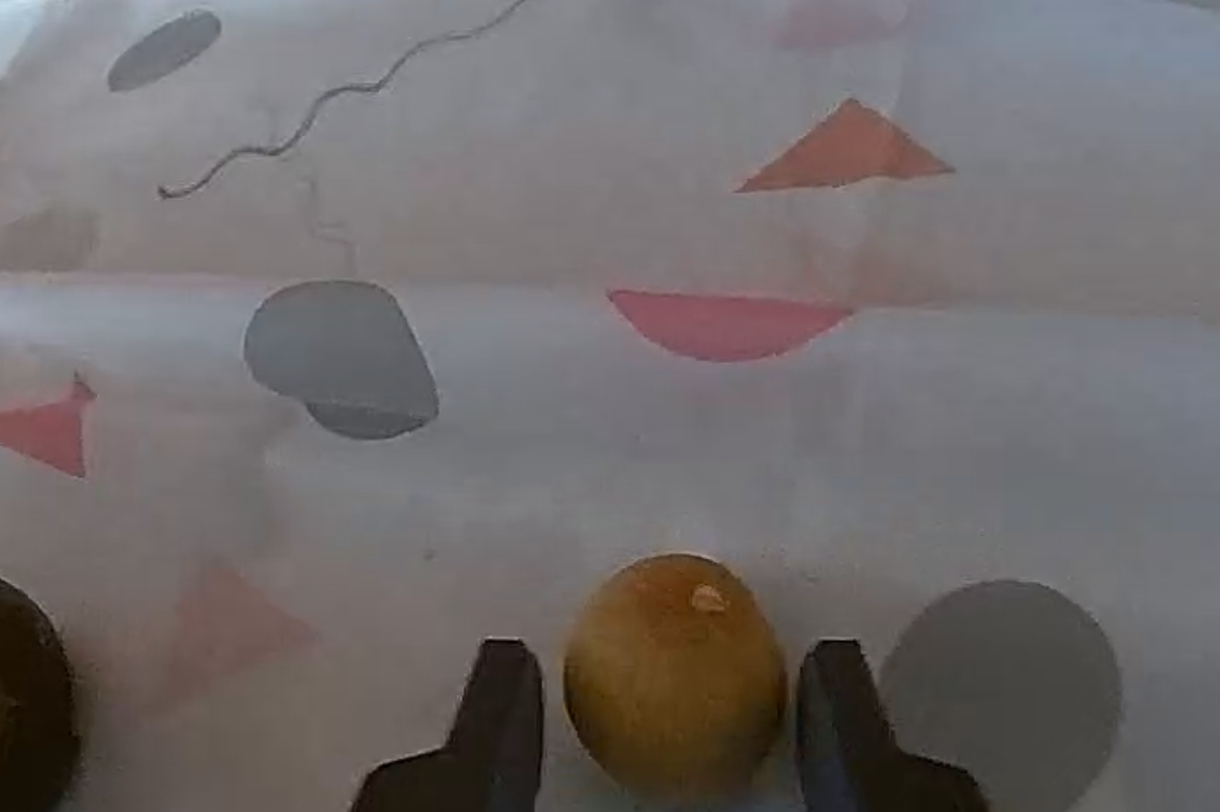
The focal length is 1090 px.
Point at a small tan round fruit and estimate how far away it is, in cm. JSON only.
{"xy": [675, 681], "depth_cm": 11.4}
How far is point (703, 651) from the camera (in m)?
0.115
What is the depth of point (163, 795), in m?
0.127
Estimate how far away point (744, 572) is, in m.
0.138
